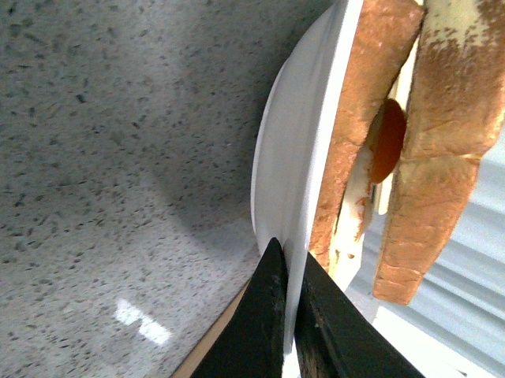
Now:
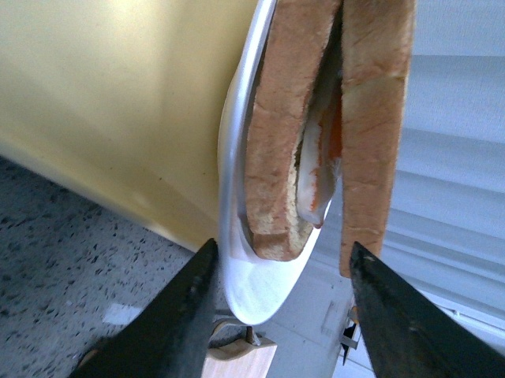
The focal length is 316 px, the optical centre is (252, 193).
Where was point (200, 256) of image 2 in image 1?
on the gripper
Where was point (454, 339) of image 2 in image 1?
on the gripper
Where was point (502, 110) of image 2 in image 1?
out of view
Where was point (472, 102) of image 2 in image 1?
out of view
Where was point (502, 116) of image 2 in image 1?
out of view
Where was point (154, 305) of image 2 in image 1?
on the gripper
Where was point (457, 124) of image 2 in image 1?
out of view
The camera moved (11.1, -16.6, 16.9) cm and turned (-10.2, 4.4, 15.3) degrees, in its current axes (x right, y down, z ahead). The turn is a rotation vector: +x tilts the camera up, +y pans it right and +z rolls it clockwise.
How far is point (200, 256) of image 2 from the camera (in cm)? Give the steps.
In image 1: it moves with the camera, so can't triangulate
Depth ≈ 9.1 cm
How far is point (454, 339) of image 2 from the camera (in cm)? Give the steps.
In image 1: it moves with the camera, so can't triangulate
Depth ≈ 6.2 cm
